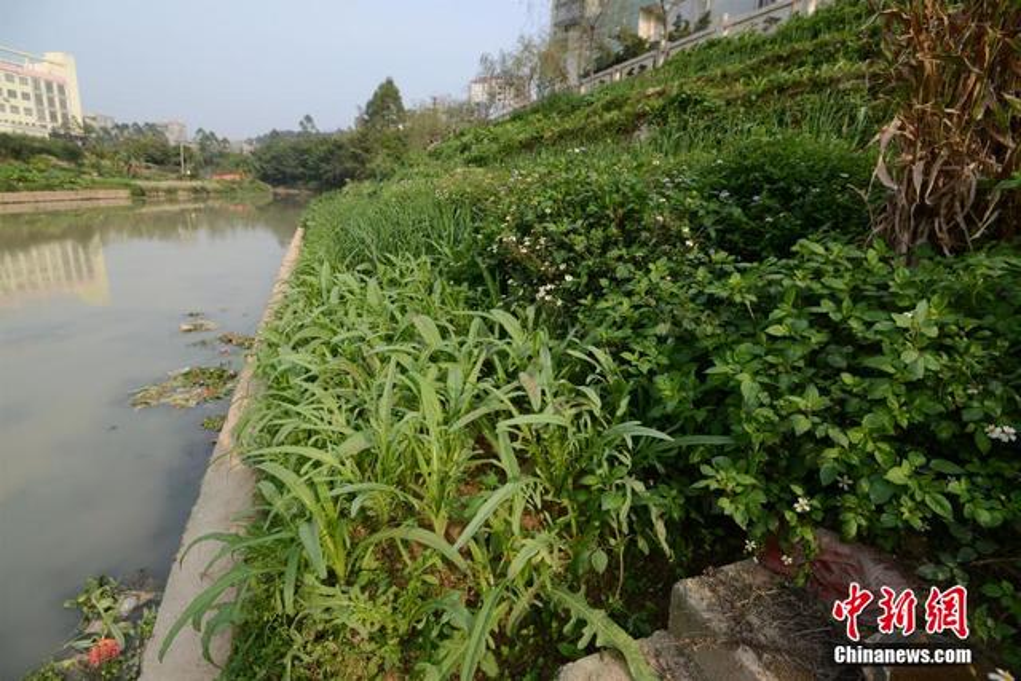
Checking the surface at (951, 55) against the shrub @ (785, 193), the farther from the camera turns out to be the shrub @ (785, 193).
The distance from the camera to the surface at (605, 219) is 5.07 m.
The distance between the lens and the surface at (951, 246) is 3.70 m.
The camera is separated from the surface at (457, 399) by 3.74 m.
